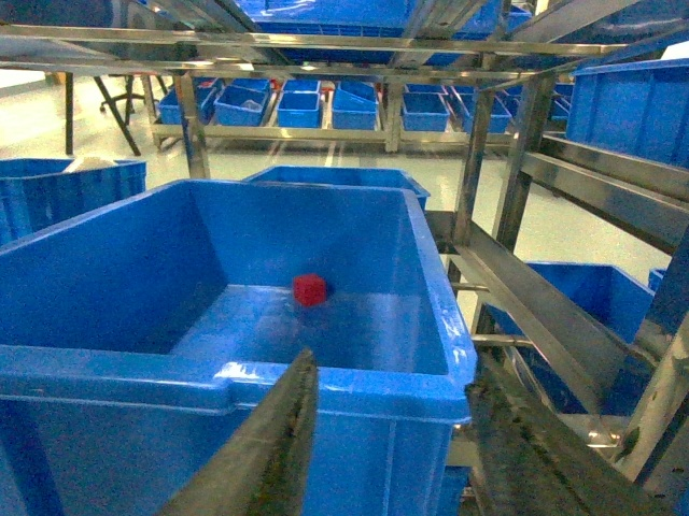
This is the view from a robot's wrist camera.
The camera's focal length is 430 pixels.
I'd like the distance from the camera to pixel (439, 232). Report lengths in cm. That's 108.0 cm.
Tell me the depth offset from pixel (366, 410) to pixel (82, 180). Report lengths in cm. The gap is 62.8 cm.
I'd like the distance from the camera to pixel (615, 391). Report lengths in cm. Depth: 42.9 cm.
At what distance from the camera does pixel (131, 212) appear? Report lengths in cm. Approximately 50.7 cm.
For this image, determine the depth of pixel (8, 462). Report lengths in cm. Depth: 22.4 cm.
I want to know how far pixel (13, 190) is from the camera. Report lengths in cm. 67.4 cm.
